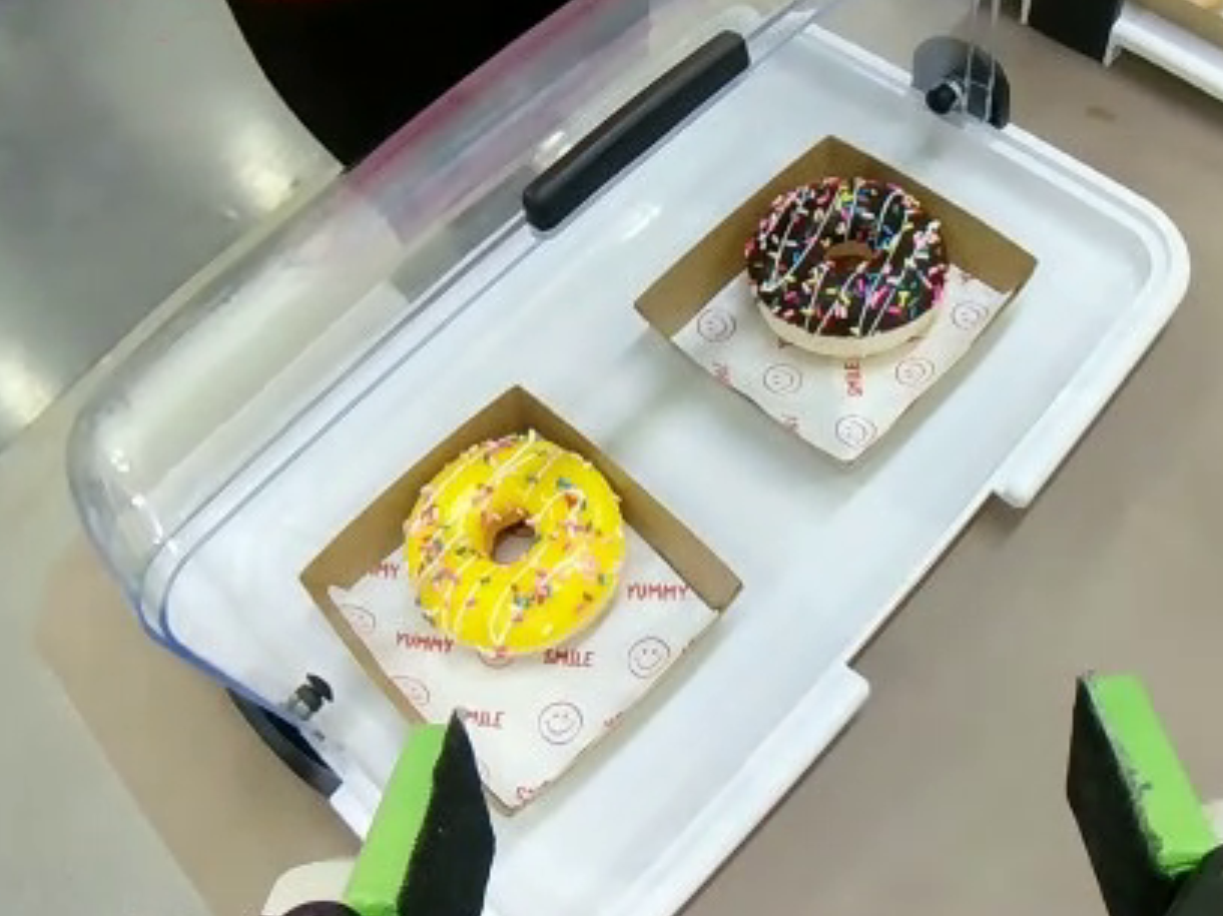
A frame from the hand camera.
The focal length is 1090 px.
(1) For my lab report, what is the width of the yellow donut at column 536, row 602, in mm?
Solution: 90 mm
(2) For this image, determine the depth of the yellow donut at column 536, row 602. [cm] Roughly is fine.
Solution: 42 cm
